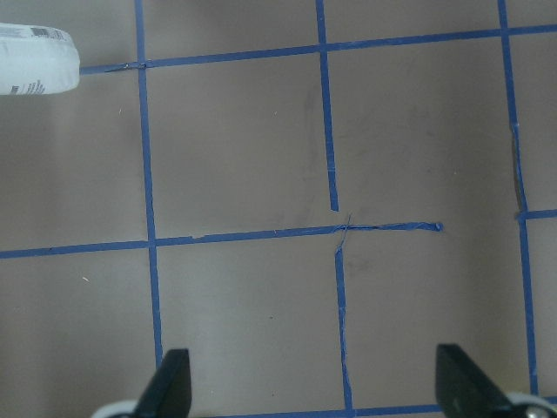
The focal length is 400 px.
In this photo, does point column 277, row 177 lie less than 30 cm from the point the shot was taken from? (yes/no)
No
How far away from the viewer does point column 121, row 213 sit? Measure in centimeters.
Around 53.3 cm
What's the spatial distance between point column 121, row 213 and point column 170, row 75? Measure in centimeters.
Around 19.4 cm
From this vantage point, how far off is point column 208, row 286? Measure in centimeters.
Around 52.8 cm
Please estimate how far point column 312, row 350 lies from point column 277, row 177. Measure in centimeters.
Around 22.9 cm
